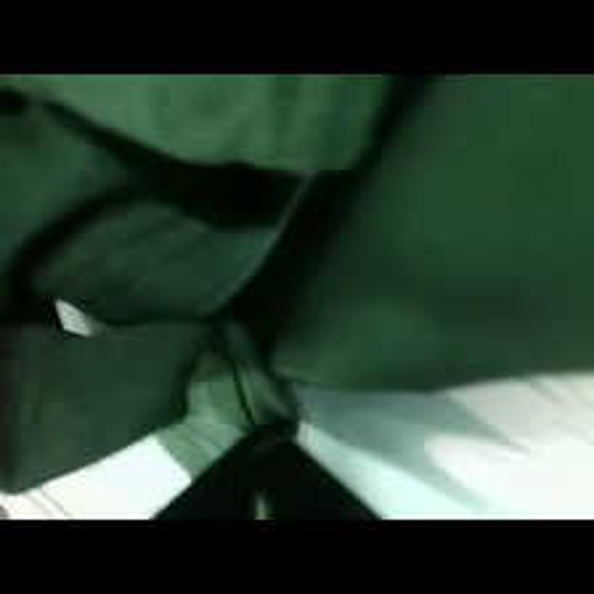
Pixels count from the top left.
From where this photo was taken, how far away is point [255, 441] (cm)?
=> 18.2 cm
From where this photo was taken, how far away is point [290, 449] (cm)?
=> 17.5 cm
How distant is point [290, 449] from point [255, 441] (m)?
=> 0.012 m
